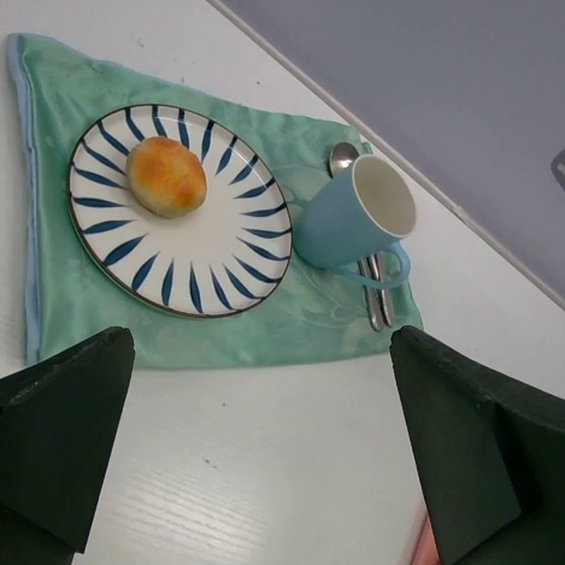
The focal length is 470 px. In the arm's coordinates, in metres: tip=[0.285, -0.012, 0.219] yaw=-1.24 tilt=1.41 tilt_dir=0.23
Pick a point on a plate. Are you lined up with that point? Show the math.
Plate: pixel (211, 254)
Spot straight below the gripper: (96, 437)
Gap right in the image ≈ 0.065 m
Gap up in the image ≈ 0.153 m
Image right, in the arm's axes = (cos(yaw), sin(yaw)) = (cos(-1.24), sin(-1.24)) = (0.325, -0.946)
Image up, in the arm's axes = (-sin(yaw), cos(yaw)) = (0.946, 0.325)
Move = gap right × image right + gap up × image up = 0.065 × (0.325, -0.946) + 0.153 × (0.946, 0.325) = (0.166, -0.012) m
Target = tip + move = (0.285, -0.012) + (0.166, -0.012) = (0.451, -0.024) m
Distance to move = √(0.166² + (-0.012)²) = 0.166 m
Lined up (within 0.02 m)? 0.166 ≥ 0.02, so no
